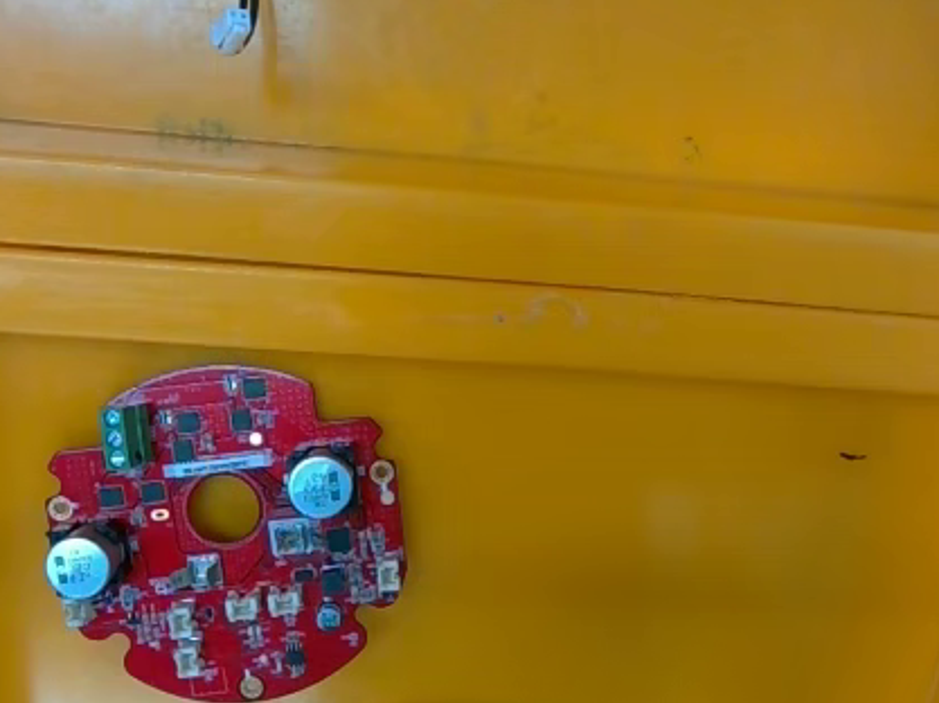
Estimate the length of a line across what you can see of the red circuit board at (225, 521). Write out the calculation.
Real size ≈ 9.2 cm
Endpoints: (203, 367), (251, 699)
Apparent size = √((251 − 203)² + (699 − 367)²) = 335 px
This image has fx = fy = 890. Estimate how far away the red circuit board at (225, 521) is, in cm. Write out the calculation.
Depth = focal length × real size / apparent size = 890 × 9.2 / 335 = 24.4 cm
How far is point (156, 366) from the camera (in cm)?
22.6
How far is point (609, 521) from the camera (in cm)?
25.0
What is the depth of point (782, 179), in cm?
22.0
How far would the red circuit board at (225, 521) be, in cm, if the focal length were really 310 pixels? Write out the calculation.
Depth = focal length × real size / apparent size = 310 × 9.2 / 335 = 8.5 cm
